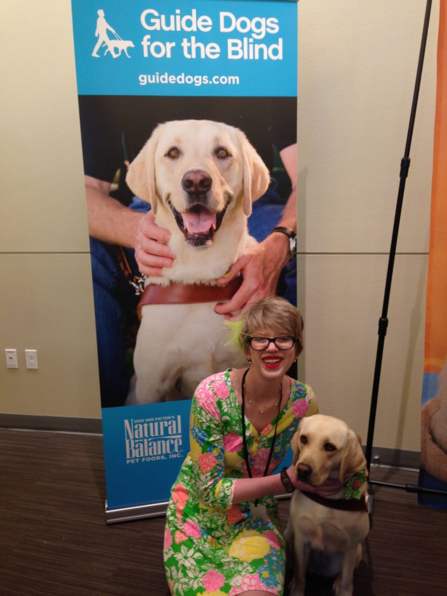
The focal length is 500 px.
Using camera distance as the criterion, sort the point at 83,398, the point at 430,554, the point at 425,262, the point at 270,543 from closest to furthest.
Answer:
the point at 270,543, the point at 430,554, the point at 425,262, the point at 83,398

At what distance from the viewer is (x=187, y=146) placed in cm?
206

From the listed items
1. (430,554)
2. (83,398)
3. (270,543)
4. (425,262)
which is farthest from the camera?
(83,398)

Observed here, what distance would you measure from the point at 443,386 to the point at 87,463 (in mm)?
1894

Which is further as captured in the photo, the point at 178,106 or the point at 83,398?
the point at 83,398

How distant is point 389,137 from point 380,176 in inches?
7.3

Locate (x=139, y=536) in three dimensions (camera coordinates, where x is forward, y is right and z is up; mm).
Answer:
(2139, -359, -1026)

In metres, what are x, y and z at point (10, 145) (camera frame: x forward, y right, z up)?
(2.76, -1.18, 0.85)

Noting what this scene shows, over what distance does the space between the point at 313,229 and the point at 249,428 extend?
132 centimetres

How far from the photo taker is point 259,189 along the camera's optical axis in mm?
2184

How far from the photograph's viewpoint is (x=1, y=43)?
2.63m

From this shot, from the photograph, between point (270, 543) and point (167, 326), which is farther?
point (167, 326)

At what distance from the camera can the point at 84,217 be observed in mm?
2787

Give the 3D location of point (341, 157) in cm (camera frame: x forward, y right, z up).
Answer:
(248, 59, 70)

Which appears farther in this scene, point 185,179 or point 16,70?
point 16,70

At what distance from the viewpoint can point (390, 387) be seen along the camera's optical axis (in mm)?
2633

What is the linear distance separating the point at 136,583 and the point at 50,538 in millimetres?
494

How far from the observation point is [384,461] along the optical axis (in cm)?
270

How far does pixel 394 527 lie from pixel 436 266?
1.15m

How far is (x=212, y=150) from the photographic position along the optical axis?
208 centimetres

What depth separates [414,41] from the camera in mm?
2303

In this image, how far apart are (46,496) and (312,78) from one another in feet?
7.98

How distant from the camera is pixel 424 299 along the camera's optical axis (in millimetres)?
2510
